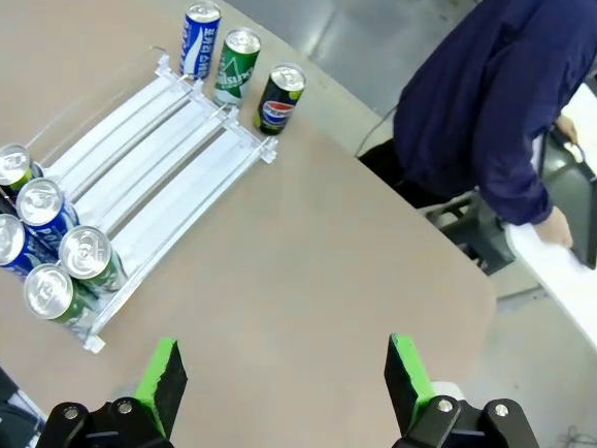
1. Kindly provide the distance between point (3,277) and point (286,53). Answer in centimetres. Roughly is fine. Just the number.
176
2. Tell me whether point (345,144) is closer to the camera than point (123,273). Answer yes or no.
No.
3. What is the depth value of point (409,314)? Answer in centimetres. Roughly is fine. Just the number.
55
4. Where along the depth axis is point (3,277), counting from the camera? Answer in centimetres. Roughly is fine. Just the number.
39
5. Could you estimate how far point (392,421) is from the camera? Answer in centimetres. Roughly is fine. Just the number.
48
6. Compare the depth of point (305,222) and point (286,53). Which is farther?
point (286,53)
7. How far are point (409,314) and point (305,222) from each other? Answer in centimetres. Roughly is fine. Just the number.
21
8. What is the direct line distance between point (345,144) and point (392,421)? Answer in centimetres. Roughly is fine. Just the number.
142
